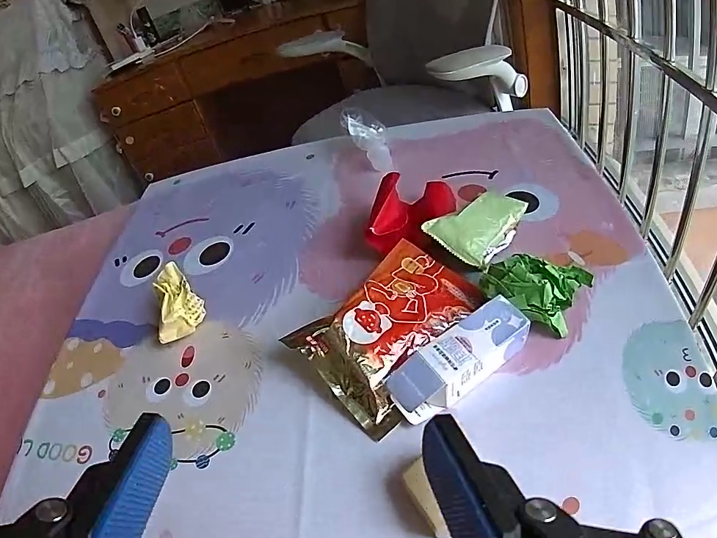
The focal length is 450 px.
If this image were split down the middle into two tiles, which tile would lack the crumpled yellow wrapper at x=177, y=306, right or left? right
Sweeping your eyes across this photo in one direction, from which side, right or left, should you start so that the crumpled yellow wrapper at x=177, y=306 is seen before the red wrapper at x=403, y=207? left
With pixel rows counted downward from the top edge, which has the smaller row number, the red wrapper at x=403, y=207 or the crumpled yellow wrapper at x=177, y=306? the red wrapper
